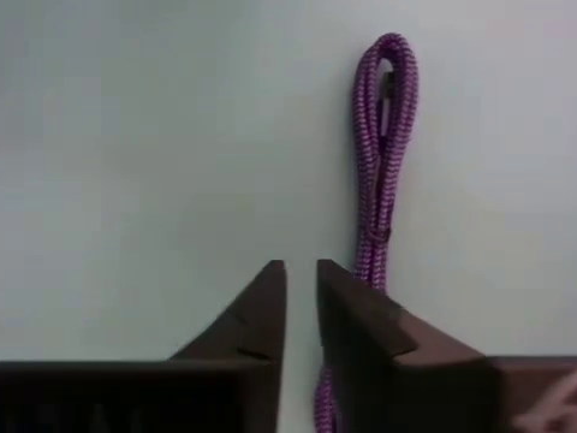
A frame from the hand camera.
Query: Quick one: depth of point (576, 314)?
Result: In this image, the depth of point (576, 314) is roughly 6.5 inches.
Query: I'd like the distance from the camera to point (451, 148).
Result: Point (451, 148) sits 6.6 inches from the camera.
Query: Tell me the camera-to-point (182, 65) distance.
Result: From the viewpoint of this photo, point (182, 65) is 6.6 inches away.
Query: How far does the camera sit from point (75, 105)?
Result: Point (75, 105) has a depth from the camera of 6.5 inches.
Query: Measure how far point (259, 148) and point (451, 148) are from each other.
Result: As the crow flies, point (259, 148) to point (451, 148) is 3.2 inches.
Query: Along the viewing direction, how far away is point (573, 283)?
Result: Point (573, 283) is at a depth of 6.5 inches.
